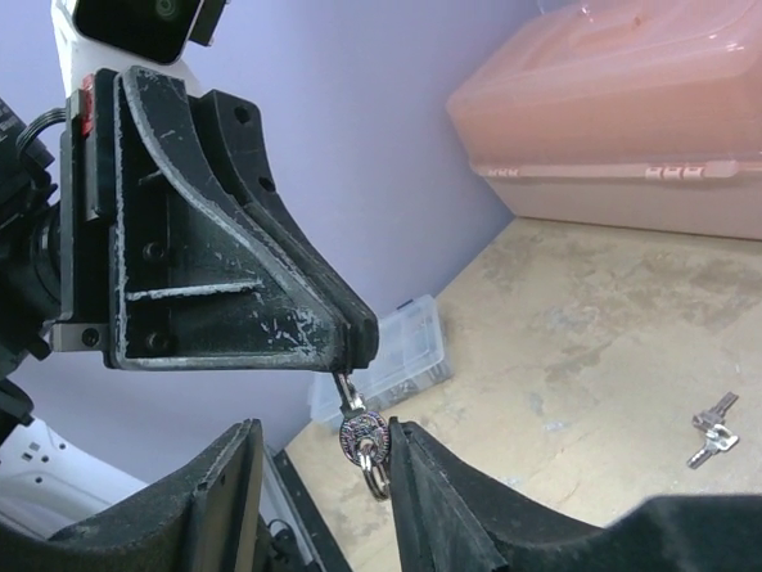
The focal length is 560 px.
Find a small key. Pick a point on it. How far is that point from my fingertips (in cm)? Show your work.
Where the fingertips would meet: pixel (325, 415), depth ≈ 14.8 cm
Small key: pixel (721, 440), depth ≈ 43.4 cm
Forward = object depth − fingertip depth = 43.4 − 14.8 = 28.6 cm
Right of the fingertips ≈ 30.7 cm
Down from the fingertips ≈ 7.1 cm
Distance = √(forward² + right² + down²) = √(28.6² + 30.7² + 7.1²) = 42.6 cm
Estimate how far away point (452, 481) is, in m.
0.090
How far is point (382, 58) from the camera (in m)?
0.745
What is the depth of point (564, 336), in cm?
61.7
